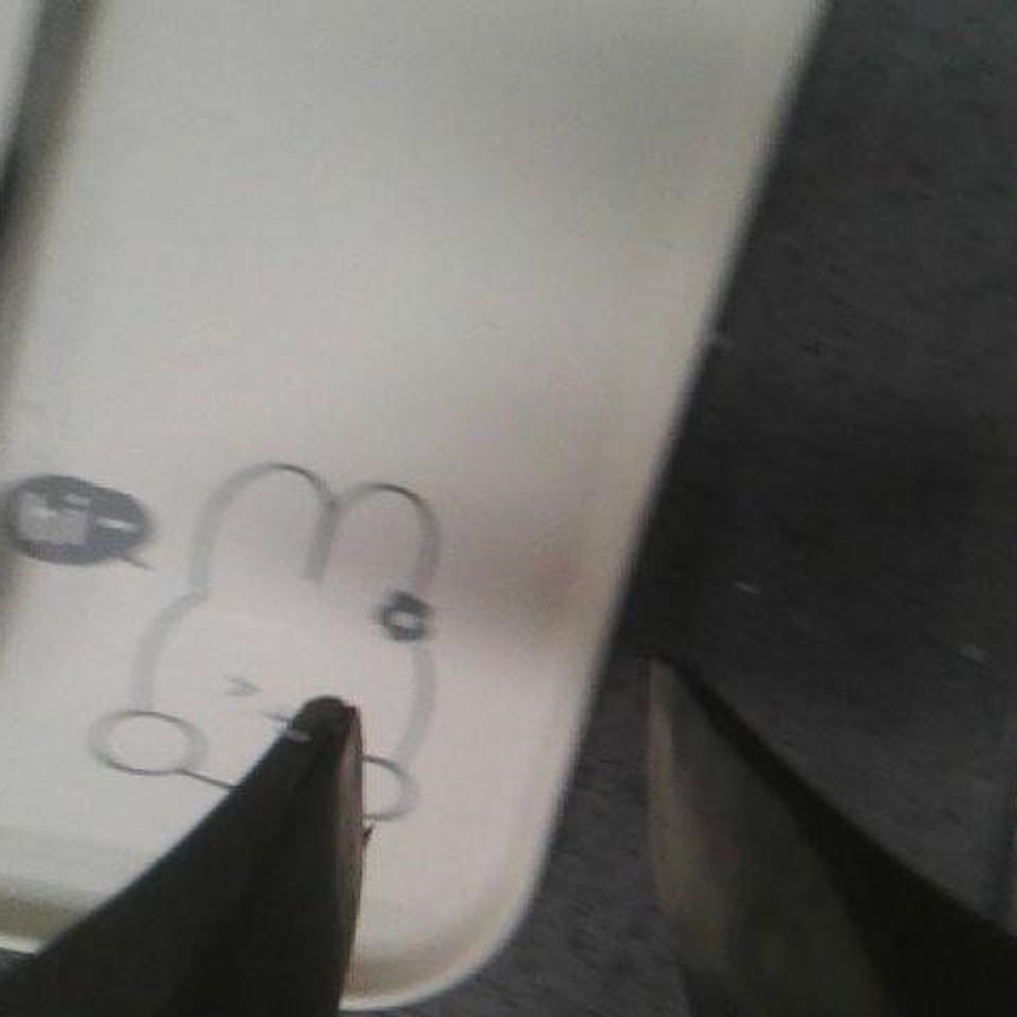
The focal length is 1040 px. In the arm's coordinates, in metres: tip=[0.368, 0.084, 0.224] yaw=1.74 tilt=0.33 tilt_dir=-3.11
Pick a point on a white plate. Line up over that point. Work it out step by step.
White plate: pixel (399, 248)
Spot straight below the gripper: (491, 619)
Offset right in the picture ≈ -0.017 m
Offset up in the picture ≈ 0.077 m
Picture right, in the arm's axes = (cos(yaw), sin(yaw)) = (cos(1.74), sin(1.74)) = (-0.168, 0.986)
Picture up, in the arm's axes = (-sin(yaw), cos(yaw)) = (-0.986, -0.168)
Move = offset right × picture right + offset up × picture up = -0.017 × (-0.168, 0.986) + 0.077 × (-0.986, -0.168) = (-0.073, -0.030) m
New position = tip + move = (0.368, 0.084) + (-0.073, -0.030) = (0.295, 0.054) m
Length of the move = √((-0.073)² + (-0.030)²) = 0.079 m
Already lined up (within 0.02 m)? 0.079 ≥ 0.02, so no
